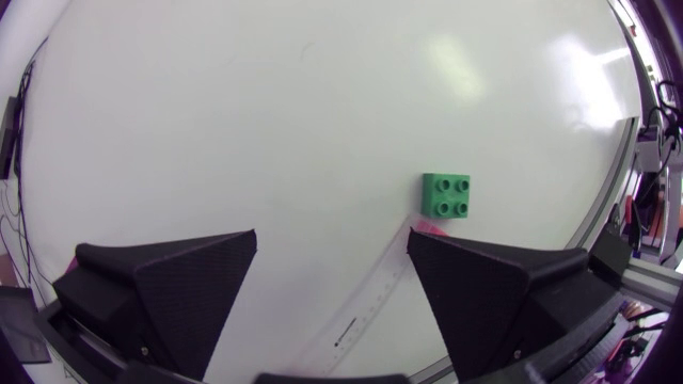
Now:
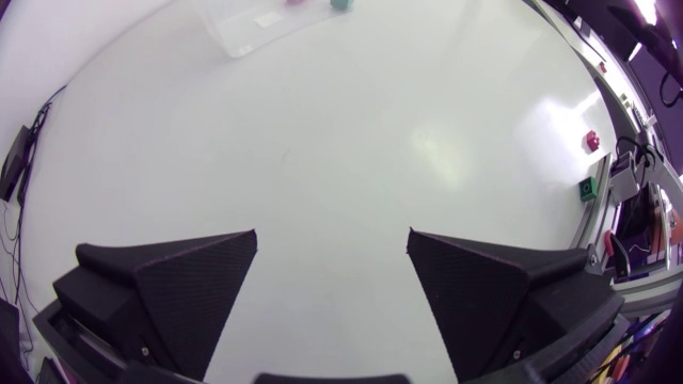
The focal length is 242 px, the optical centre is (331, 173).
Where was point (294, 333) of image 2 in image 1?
[319, 268]
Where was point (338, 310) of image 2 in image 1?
[372, 240]
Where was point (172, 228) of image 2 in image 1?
[168, 153]
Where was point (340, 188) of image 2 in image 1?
[377, 89]
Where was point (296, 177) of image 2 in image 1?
[320, 75]
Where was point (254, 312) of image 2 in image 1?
[272, 245]
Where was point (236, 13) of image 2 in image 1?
out of view
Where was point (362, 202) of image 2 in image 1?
[403, 107]
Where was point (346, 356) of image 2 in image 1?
[377, 294]
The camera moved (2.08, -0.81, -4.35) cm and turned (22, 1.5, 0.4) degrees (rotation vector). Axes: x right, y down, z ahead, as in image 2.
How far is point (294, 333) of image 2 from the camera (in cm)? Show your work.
Match in image 1: (319, 268)
Lens distortion: too large to triangulate
Estimated depth ≈ 17.8 cm
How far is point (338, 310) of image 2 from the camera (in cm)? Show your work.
Match in image 1: (372, 240)
Lens distortion: too large to triangulate
Estimated depth ≈ 18.7 cm
